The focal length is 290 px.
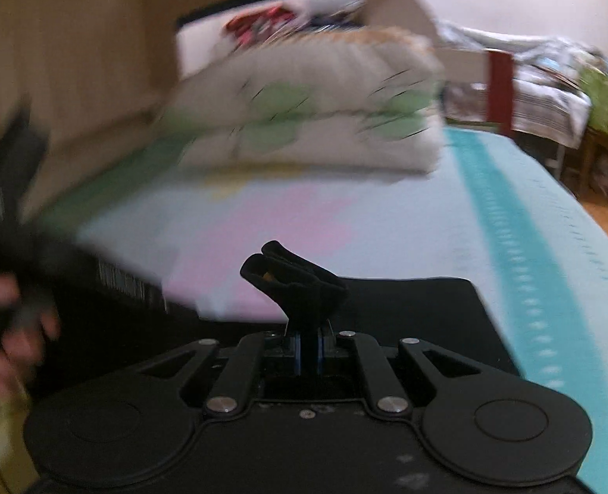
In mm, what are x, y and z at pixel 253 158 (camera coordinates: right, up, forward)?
(-99, 174, 550)

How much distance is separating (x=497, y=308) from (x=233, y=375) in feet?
0.810

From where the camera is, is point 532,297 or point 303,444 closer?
point 303,444

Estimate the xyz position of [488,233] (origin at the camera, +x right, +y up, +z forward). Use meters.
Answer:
(0.234, 0.018, 0.317)

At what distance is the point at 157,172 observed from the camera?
2.334 feet

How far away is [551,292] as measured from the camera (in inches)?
8.53

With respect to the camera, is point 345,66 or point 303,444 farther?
point 345,66

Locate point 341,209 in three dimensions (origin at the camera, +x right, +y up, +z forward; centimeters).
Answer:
(5.2, 5.3, 40.8)

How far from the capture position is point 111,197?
61.4cm

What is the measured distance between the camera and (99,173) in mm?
806

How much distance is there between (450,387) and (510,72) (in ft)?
3.405

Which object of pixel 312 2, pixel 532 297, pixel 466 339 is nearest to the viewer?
pixel 466 339

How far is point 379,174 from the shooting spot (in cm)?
50.1

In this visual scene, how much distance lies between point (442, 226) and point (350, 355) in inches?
12.08

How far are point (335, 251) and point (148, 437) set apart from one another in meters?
0.292

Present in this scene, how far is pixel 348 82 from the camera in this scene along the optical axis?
1.432ft

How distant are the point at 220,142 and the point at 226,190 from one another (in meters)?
0.117

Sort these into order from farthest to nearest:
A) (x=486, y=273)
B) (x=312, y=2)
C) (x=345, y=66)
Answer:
(x=312, y=2) → (x=345, y=66) → (x=486, y=273)

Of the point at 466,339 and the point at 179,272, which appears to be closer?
the point at 466,339

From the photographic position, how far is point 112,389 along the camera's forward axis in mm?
52

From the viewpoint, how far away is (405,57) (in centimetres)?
39.7

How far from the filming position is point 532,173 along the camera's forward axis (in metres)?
0.479

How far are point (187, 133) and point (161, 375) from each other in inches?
25.12
